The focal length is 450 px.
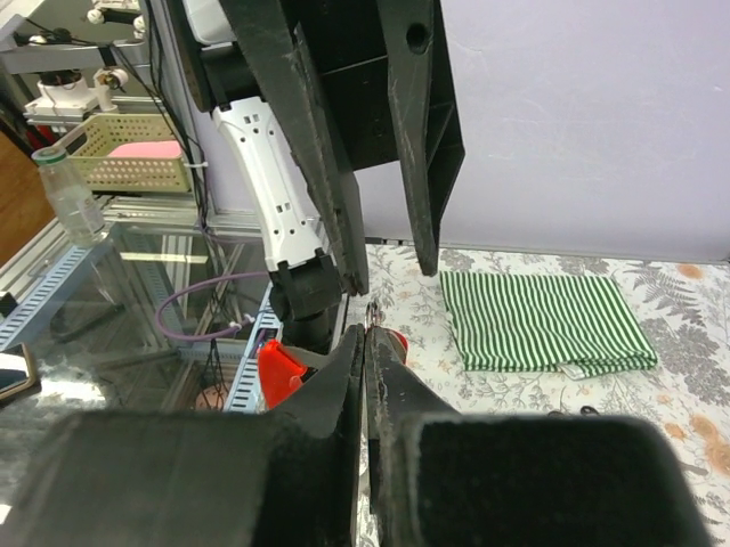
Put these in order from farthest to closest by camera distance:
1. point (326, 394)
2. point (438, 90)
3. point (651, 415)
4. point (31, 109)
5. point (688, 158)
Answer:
point (31, 109) > point (688, 158) > point (651, 415) > point (438, 90) > point (326, 394)

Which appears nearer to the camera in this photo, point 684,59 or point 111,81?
point 684,59

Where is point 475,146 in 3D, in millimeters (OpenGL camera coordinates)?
(177, 221, -744)

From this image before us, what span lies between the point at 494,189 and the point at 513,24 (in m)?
0.26

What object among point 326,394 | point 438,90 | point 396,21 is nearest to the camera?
point 326,394

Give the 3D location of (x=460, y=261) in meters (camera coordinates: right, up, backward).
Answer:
(0.157, 0.029, -0.772)

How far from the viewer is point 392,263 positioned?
2.516ft

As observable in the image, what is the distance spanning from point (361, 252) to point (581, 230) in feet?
2.54

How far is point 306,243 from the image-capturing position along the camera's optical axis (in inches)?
20.82

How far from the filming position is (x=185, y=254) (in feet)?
2.58

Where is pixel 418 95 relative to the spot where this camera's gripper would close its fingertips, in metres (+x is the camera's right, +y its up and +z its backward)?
(0.017, 0.081, -0.003)

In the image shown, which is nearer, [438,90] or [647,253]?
[438,90]

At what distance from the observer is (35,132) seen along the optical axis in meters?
1.43

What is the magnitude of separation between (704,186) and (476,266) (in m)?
0.41

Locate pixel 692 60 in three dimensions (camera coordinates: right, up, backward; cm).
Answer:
(46.3, 31.1, -63.1)

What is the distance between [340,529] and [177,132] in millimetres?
801

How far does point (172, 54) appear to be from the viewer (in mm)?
668

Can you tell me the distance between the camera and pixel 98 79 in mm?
1172

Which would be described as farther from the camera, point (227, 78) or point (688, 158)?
point (688, 158)

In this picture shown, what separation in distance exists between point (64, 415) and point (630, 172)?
911 mm

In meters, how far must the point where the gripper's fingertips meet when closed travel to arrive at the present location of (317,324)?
0.44

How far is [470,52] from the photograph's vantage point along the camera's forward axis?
0.65 metres

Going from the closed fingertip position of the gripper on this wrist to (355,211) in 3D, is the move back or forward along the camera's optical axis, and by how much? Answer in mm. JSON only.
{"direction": "forward", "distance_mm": 29}

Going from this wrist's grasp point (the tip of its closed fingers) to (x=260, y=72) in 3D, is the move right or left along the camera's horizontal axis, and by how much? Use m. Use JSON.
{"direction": "left", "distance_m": 0.038}

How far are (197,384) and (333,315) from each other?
20.4 cm

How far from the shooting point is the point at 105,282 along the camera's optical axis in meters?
0.73

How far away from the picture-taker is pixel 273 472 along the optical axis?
0.03 m
